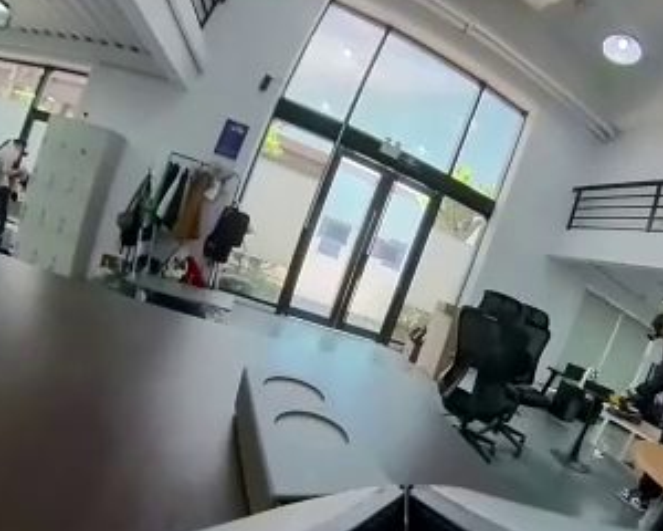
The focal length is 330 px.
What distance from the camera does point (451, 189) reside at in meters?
4.97

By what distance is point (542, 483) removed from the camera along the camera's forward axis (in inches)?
73.52

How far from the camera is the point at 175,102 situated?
4095 mm

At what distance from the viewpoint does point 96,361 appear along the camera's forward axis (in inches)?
19.47

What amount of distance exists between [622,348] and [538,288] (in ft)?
10.36

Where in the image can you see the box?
(310,434)

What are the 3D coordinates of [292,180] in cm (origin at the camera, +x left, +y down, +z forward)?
(54.3, -117.1, 470.2)

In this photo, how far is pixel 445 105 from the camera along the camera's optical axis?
4.90 metres

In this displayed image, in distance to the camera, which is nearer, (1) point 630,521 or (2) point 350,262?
(1) point 630,521

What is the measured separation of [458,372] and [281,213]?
3414 millimetres

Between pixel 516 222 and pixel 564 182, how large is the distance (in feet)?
4.24

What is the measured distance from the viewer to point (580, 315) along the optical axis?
523.1 centimetres

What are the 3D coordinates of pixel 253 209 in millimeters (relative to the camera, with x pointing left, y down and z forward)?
(1070, -772, 4671)

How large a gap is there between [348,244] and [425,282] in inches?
52.72

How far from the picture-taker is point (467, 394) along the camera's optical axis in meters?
1.96

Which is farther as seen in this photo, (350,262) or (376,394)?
(350,262)

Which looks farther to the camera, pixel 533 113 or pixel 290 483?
pixel 533 113

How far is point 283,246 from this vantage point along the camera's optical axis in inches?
188.09
